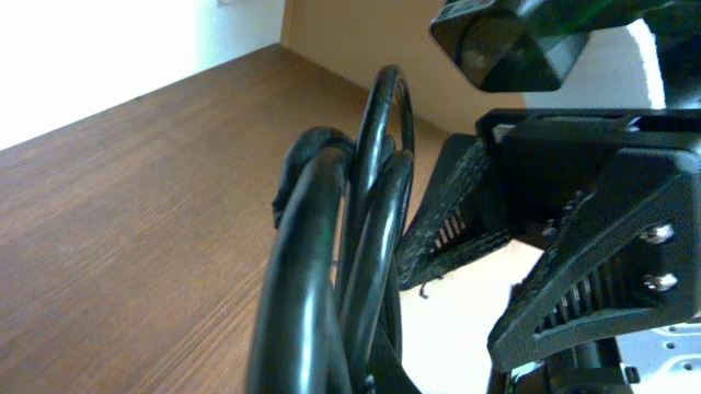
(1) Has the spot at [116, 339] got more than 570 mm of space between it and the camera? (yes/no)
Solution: no
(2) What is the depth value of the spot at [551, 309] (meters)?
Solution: Looks like 0.112 m.
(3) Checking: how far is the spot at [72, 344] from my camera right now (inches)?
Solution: The spot at [72, 344] sits about 14.2 in away.
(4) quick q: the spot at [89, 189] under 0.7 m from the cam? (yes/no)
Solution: yes
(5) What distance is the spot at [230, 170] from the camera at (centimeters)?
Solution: Maybe 58.7 cm.
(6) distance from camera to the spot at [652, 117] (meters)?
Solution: Around 0.122 m.
